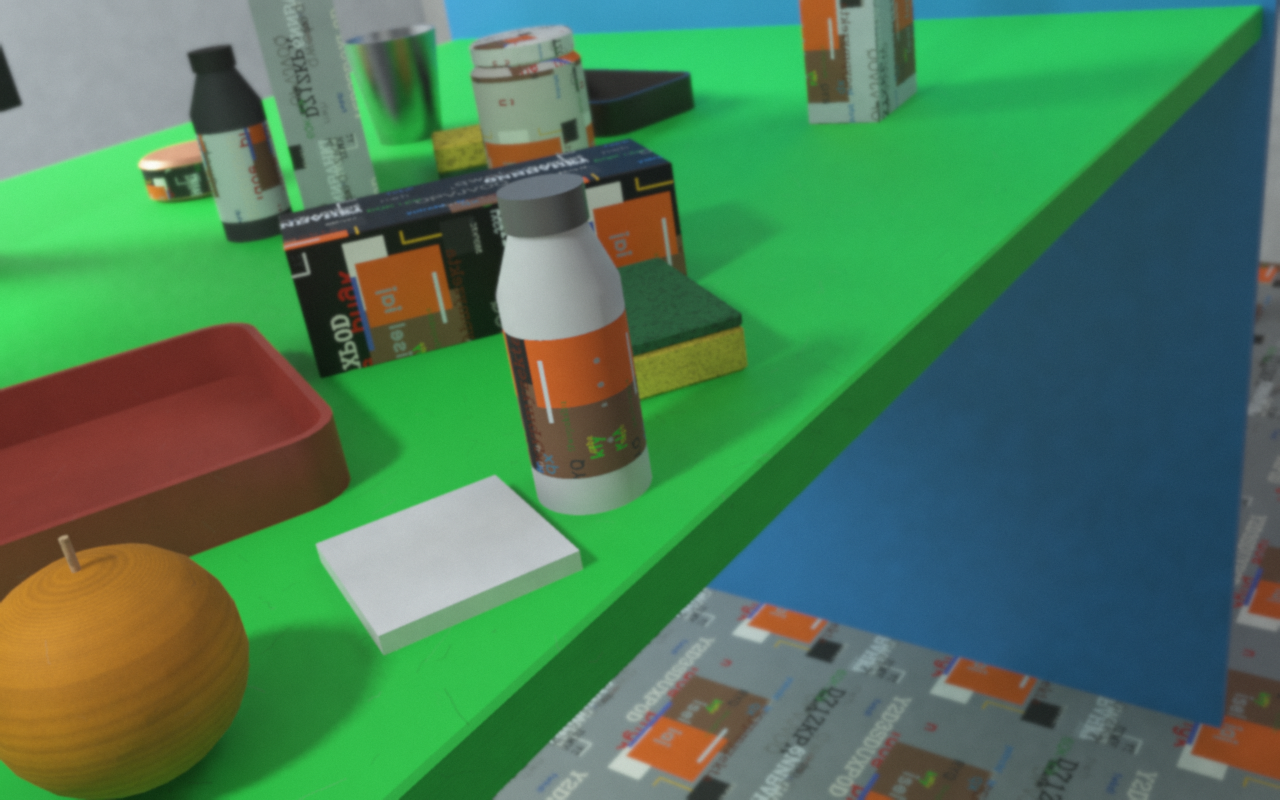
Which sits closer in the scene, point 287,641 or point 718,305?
point 287,641

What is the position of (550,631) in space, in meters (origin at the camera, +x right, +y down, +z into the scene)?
(-0.028, 0.072, 0.376)

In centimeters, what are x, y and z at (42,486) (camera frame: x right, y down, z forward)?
(-25.8, 3.7, 52.1)

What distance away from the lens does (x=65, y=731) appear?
0.300m

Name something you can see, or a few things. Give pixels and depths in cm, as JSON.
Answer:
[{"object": "cup", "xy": [398, 82], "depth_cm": 104.4}, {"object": "jar", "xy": [530, 94], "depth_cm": 82.8}]

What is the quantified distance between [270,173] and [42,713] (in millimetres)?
601

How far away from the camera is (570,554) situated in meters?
0.401

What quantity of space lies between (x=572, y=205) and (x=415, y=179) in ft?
1.901

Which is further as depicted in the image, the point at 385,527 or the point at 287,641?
the point at 385,527

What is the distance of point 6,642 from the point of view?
30.6cm

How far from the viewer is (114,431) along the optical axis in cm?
56.5

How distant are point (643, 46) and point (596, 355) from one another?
1.038 metres

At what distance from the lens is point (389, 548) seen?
0.421 metres

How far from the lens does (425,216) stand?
0.582 meters

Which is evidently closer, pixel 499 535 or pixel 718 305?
pixel 499 535

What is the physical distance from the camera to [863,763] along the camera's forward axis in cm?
146.2

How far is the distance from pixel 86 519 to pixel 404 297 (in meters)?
0.205

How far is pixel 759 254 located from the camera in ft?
2.195
